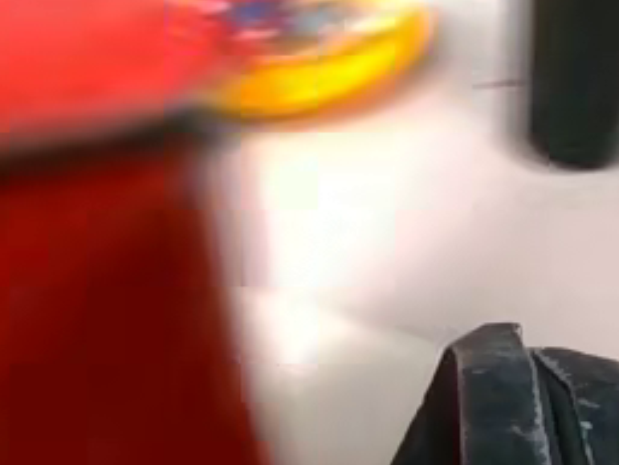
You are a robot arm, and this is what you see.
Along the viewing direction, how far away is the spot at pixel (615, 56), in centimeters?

40.4 cm.

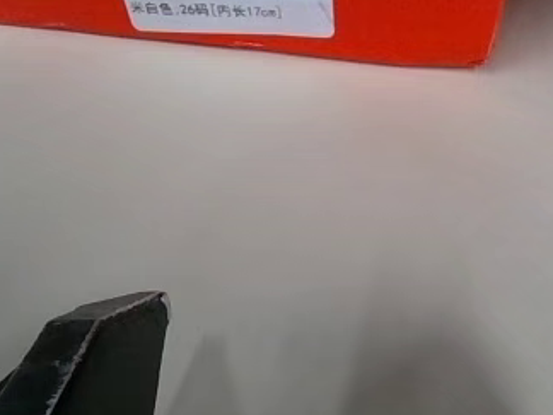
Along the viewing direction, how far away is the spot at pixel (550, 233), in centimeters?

13.6 cm.

